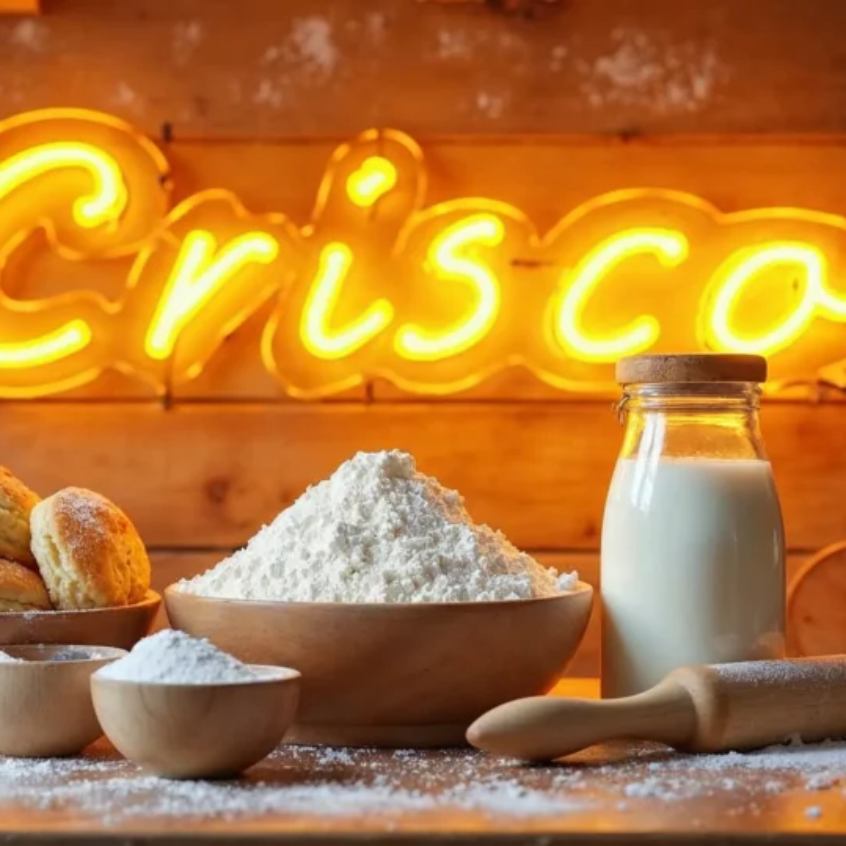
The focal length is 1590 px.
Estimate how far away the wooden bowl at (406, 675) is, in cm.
118.0
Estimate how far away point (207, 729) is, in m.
1.03
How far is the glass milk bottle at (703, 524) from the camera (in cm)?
126.8
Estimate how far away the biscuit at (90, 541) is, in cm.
127.3
